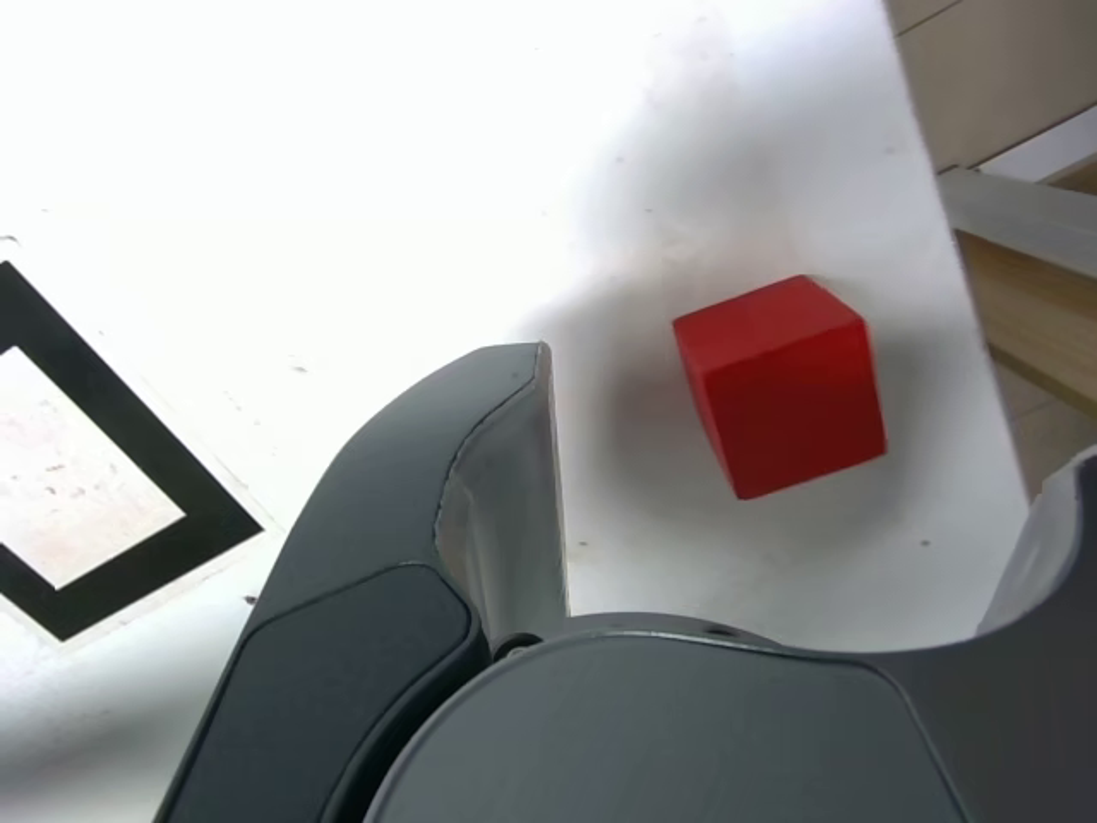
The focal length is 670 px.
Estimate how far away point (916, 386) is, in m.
0.208
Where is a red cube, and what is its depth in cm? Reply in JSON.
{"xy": [779, 359], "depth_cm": 16.2}
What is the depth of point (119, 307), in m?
0.190
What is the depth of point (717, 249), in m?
0.188
